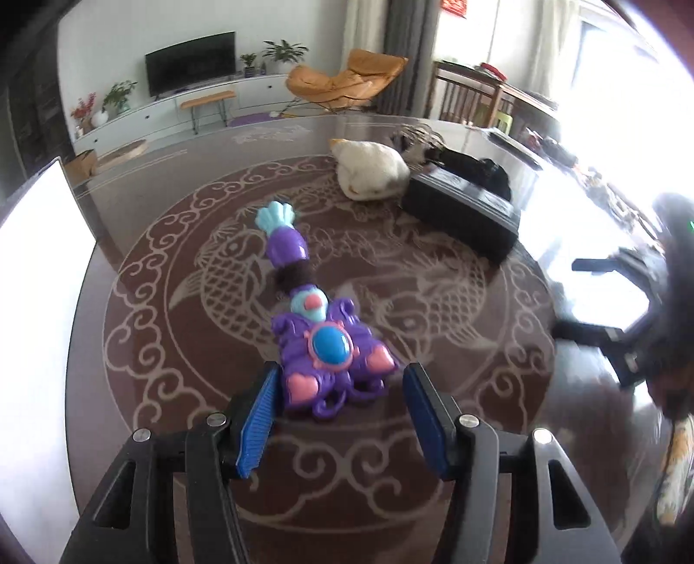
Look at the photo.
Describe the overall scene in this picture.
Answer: A gripper with blue pads reaches over a dark, glossy table decorated with fish and scroll patterns, where a purple toy, a cream-coloured item and a black box are lying. Another dark gripper is visible at the right edge. Behind the table is a bright living room with a television, a long white cabinet, plants and a lounge chair.
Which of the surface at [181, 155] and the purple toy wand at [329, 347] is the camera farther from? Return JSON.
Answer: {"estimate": "surface at [181, 155]"}
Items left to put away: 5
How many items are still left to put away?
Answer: There are 5 items left to put away.
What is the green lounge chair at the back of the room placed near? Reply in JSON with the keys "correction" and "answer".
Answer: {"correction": "The lounge chair is tan-orange, not green.", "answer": "It is near a dark grey curtain and a long white cabinet."}
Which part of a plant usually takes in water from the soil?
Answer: The roots usually take in water from the soil.
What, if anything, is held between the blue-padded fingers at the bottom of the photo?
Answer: Nothing is gripped yet
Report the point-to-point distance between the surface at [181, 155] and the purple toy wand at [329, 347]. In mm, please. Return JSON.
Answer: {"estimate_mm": 364}
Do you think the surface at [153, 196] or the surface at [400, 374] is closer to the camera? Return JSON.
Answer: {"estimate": "surface at [400, 374]"}
